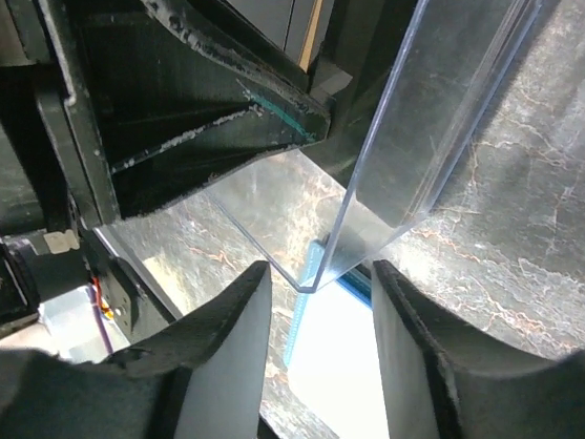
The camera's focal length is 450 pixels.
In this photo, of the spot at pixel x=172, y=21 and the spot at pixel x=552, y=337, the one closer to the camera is the spot at pixel x=172, y=21.
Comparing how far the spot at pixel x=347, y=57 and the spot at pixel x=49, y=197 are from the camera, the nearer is the spot at pixel x=49, y=197.
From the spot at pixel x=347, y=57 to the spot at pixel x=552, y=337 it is 12.2 centimeters.
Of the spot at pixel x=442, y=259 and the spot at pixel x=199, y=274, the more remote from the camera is the spot at pixel x=199, y=274.
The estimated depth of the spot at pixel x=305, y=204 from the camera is 22.0 centimeters.
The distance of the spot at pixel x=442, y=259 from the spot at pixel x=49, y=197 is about 13.1 centimeters.
